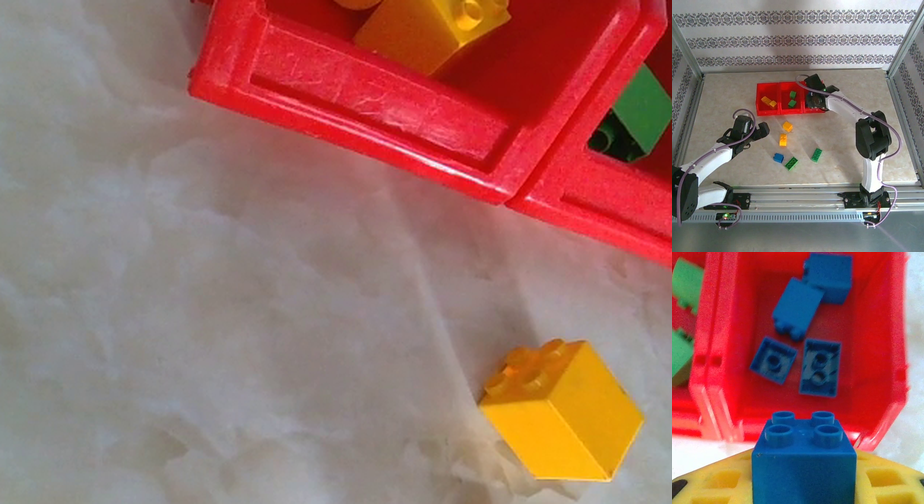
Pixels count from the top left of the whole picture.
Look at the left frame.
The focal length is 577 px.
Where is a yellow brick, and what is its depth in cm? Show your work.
Location: (561, 407)
Opposite edges: (514, 351), (613, 474)
Size in the image = √((613 - 514)² + (474 - 351)²) = 158 px
True size ≈ 5.3 cm
Depth = focal length · true size / size in the image = 577 · 5.3 / 158 = 19.4 cm
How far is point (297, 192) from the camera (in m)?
0.20
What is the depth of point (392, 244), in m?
0.22
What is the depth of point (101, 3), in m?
0.19
